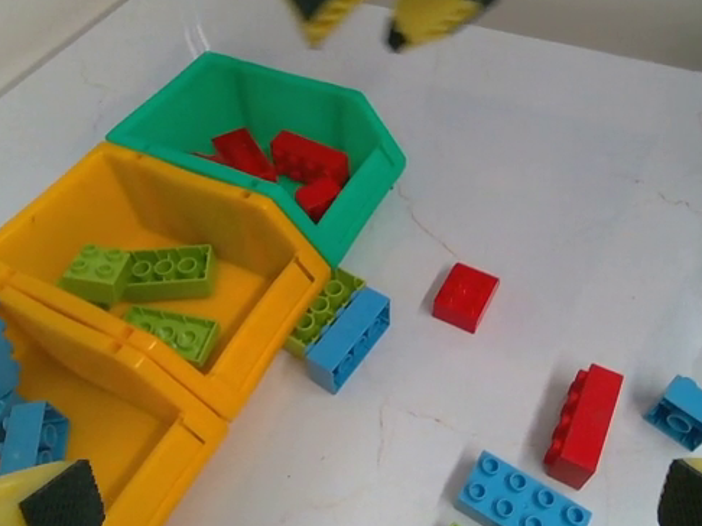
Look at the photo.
If I poke the end yellow bin at [126, 200] on its right side, will it slide toward the centre of the photo?
no
For a product photo, which of the small blue brick at [331, 359] or the end yellow bin at [126, 200] would fit in the smaller light tent?
the small blue brick
Along a one-metre shelf, which could you line up more of, end to end: the small blue brick at [331, 359] or the end yellow bin at [126, 200]?
the small blue brick
